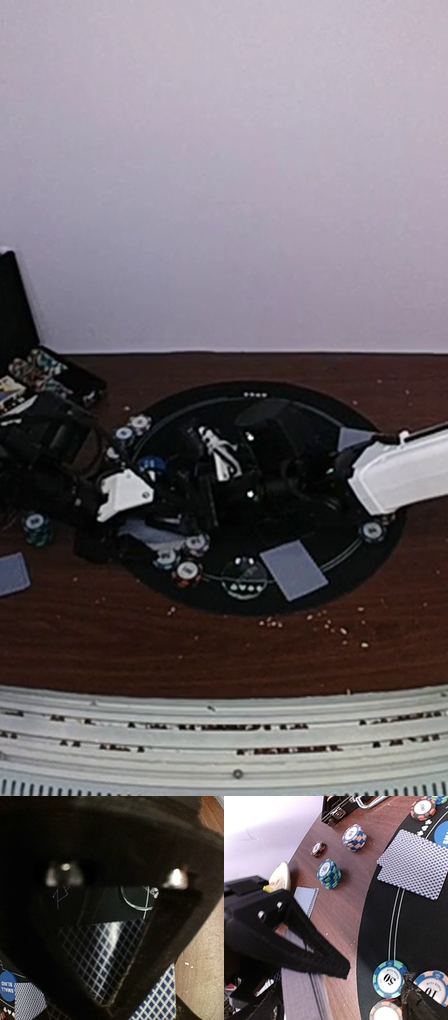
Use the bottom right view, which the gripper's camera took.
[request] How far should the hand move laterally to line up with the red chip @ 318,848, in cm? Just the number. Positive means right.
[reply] -5.0
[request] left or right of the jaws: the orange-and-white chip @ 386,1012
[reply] right
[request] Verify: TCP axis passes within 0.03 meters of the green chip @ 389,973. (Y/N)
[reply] N
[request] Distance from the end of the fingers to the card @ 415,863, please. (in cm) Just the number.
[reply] 15.6
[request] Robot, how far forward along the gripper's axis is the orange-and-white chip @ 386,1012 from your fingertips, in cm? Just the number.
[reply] 1.3
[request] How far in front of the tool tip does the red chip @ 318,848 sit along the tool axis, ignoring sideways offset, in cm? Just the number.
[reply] 29.9
